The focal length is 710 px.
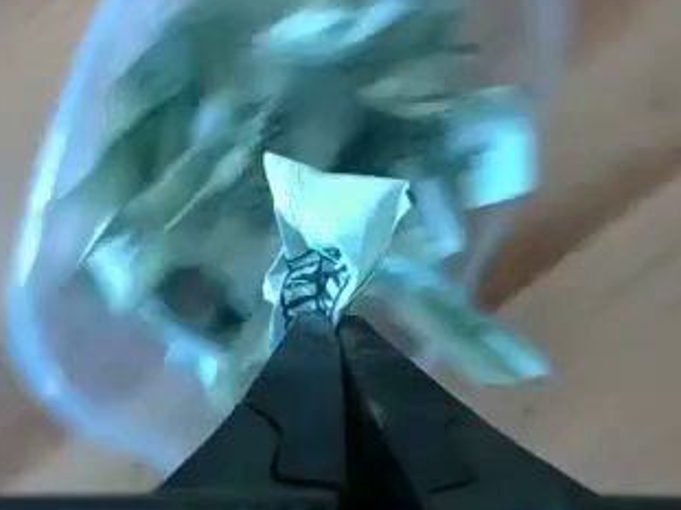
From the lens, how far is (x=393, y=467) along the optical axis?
71 millimetres

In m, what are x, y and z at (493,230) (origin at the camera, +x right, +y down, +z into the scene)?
(0.043, -0.007, 0.209)

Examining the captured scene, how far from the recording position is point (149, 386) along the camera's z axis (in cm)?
20.5

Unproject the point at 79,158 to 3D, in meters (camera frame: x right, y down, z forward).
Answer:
(-0.072, -0.027, 0.190)

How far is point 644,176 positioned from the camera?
0.21 meters

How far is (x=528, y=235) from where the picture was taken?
21.0cm

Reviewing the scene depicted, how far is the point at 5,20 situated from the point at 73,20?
1.9 centimetres

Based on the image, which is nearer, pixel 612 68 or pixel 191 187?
pixel 191 187

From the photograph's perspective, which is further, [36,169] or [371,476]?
[36,169]

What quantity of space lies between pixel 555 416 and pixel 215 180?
0.12 m

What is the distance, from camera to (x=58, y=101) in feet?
0.63

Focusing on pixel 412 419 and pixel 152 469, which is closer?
pixel 412 419

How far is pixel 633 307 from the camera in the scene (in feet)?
0.71

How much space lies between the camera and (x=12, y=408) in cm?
20.2

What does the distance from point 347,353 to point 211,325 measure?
89 millimetres

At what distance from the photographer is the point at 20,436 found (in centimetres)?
20.3

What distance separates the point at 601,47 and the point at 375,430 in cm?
16.5
